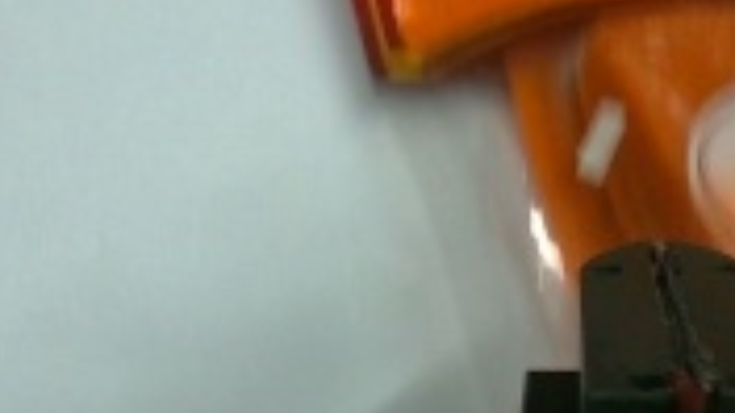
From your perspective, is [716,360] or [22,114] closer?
[716,360]

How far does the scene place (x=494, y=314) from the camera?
14.2 cm

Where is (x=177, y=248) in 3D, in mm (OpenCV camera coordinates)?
(-29, 7, 154)

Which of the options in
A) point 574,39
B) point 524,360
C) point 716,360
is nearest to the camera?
point 716,360

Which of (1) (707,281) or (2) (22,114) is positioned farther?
(2) (22,114)

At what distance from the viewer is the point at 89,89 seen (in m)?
0.17

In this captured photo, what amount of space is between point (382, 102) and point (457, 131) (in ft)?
0.05

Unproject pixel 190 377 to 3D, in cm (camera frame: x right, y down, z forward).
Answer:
(-2.5, 2.6, 14.1)

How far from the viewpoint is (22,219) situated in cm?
15.9

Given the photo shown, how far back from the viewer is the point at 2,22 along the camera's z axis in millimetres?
182

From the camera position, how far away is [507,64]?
16.5 cm

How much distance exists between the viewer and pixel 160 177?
0.528 ft

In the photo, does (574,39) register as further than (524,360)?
Yes

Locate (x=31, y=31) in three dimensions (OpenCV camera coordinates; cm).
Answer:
(-5.7, -3.0, 18.0)

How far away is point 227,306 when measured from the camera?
0.482 ft

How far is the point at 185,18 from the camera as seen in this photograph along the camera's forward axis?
0.18 m

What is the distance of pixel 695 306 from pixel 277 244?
83 mm

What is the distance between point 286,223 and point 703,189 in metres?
0.07

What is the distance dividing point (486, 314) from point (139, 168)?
0.206ft

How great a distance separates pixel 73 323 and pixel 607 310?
92 mm

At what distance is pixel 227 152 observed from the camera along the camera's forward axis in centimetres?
16.3

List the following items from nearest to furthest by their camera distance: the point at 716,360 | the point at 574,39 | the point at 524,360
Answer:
1. the point at 716,360
2. the point at 524,360
3. the point at 574,39
